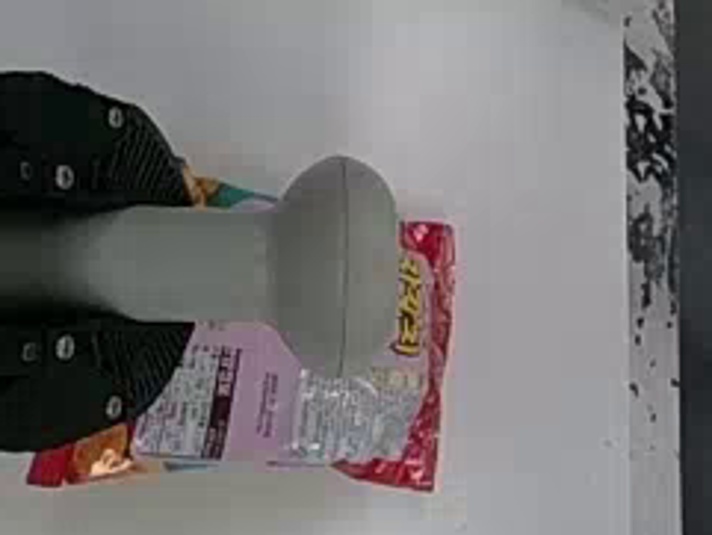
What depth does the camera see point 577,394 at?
56.9 centimeters

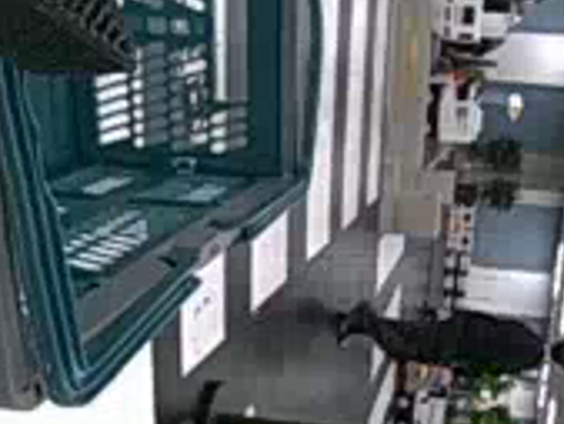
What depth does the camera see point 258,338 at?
344.9 centimeters

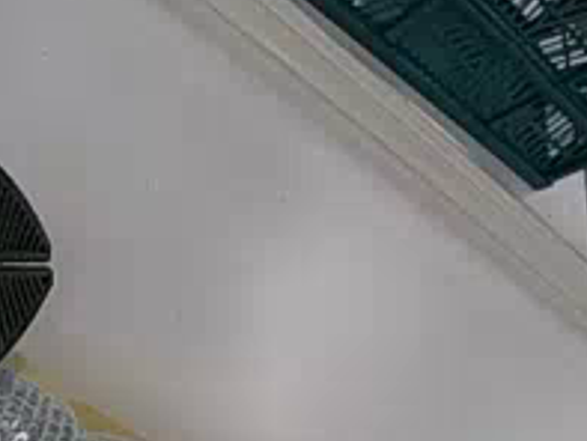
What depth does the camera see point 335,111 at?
39.2 centimeters

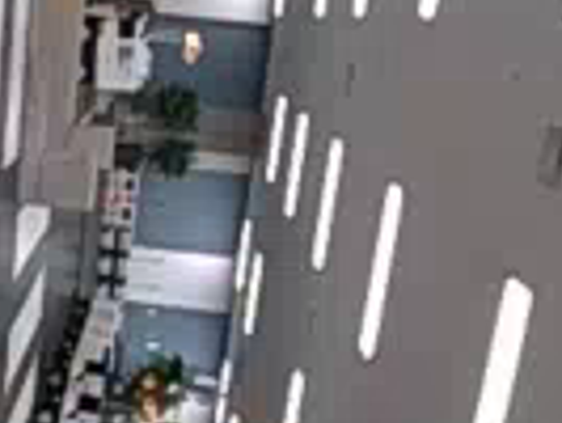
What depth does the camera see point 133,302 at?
1206.0 centimeters

